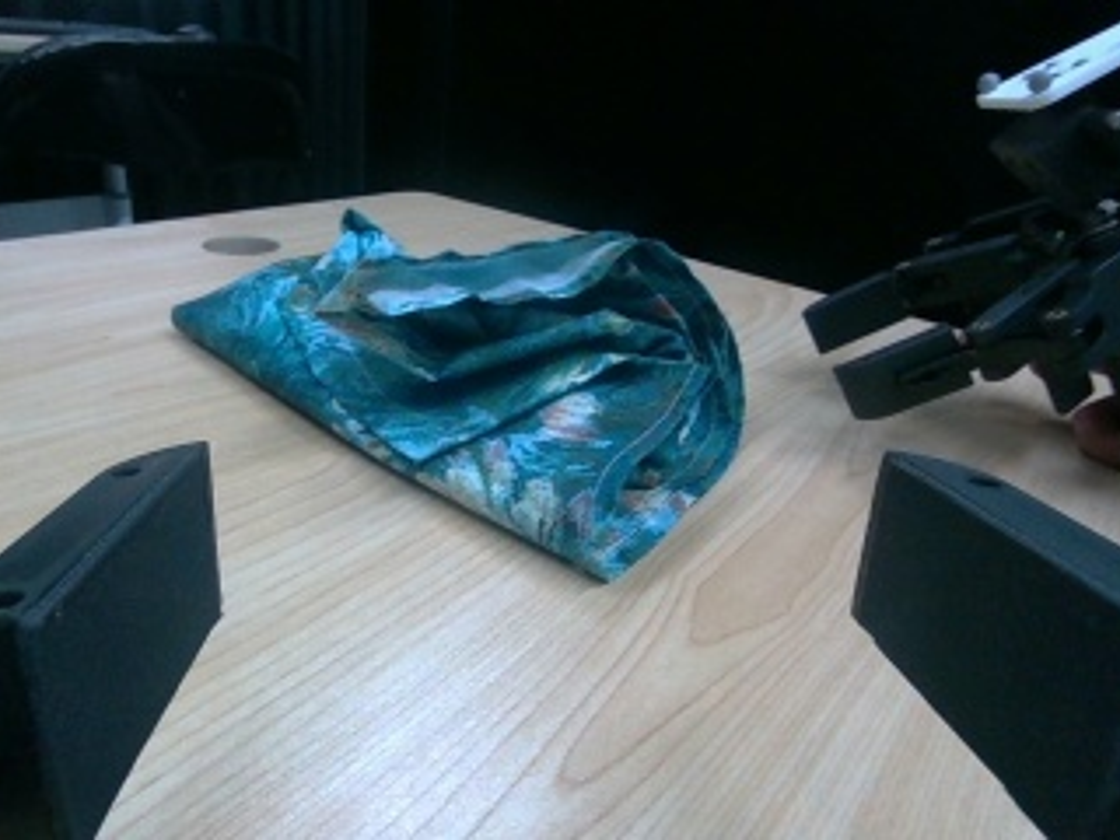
Range to the cloth?
A. 45.7 centimetres B. 15.9 centimetres C. 27.0 centimetres
C.
Guess the length of the cloth.
A. 28.8 centimetres B. 18.6 centimetres
B.
